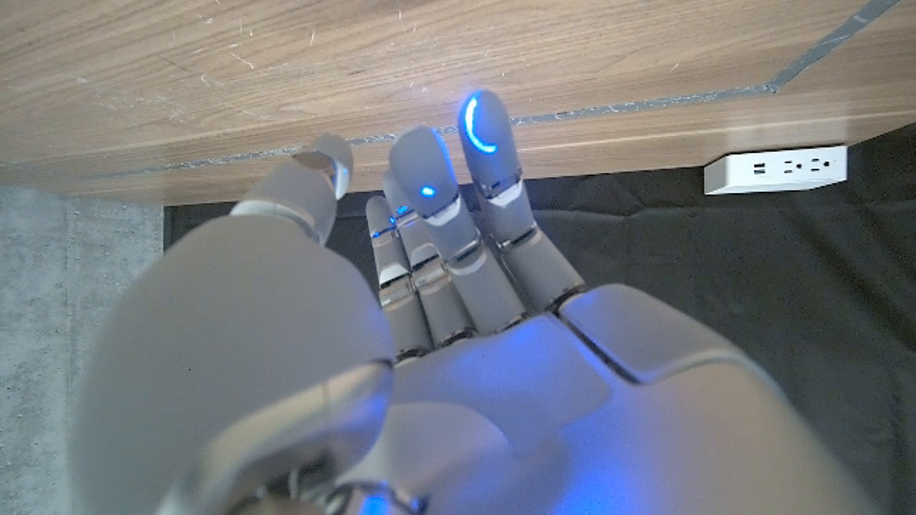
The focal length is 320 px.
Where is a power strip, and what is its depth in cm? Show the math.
Location: (773, 166)
Edge pixels: (775, 152), (777, 190)
Size in pixels = √((777 - 775)² + (190 - 152)²) = 38 px
Real size ≈ 5.4 cm
Distance = focal length × real size / size in pixels = 320 × 5.4 / 38 = 45.5 cm
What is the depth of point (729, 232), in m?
0.534
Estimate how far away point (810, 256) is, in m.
0.504
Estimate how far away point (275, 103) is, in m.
0.321
